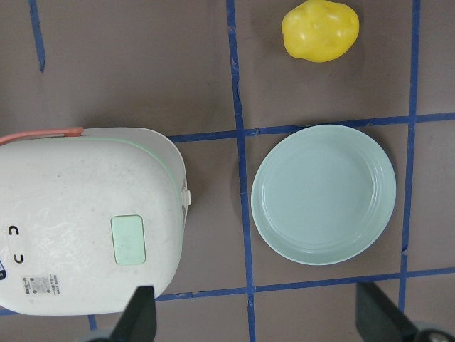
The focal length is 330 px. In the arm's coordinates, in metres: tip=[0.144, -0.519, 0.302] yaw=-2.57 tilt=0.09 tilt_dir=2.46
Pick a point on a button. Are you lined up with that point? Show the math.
Button: pixel (129, 240)
Spot straight below the gripper: (232, 174)
Error right in the image ≈ -0.094 m
Error up in the image ≈ -0.019 m
Image right, in the arm's axes = (cos(yaw), sin(yaw)) = (cos(-2.57), sin(-2.57)) = (-0.841, -0.541)
Image up, in the arm's axes = (-sin(yaw), cos(yaw)) = (0.541, -0.841)
Move = error right × image right + error up × image up = -0.094 × (-0.841, -0.541) + (-0.019) × (0.541, -0.841) = (0.069, 0.067) m
New position = tip + move = (0.144, -0.519) + (0.069, 0.067) = (0.213, -0.452) m
Length of the move = √(0.069² + 0.067²) = 0.096 m
Lined up (within 0.02 m)? 0.096 ≥ 0.02, so no
